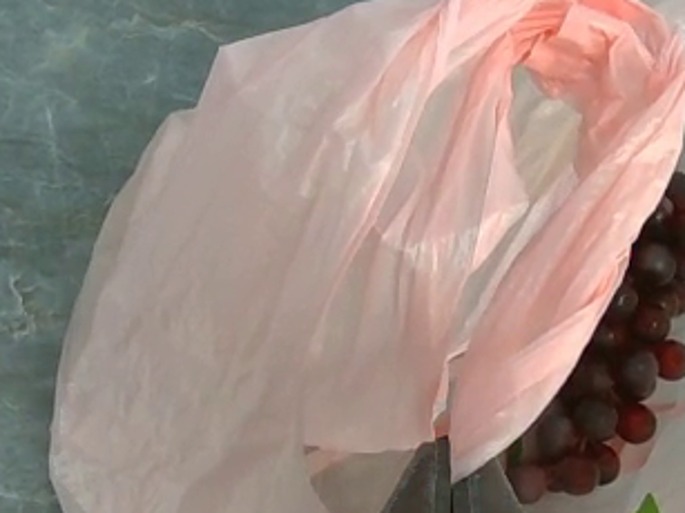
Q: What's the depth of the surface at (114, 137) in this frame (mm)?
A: 361 millimetres
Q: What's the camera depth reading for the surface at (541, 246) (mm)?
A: 137 millimetres
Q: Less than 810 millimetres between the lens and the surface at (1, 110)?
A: Yep
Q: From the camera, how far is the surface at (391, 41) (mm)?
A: 139 millimetres
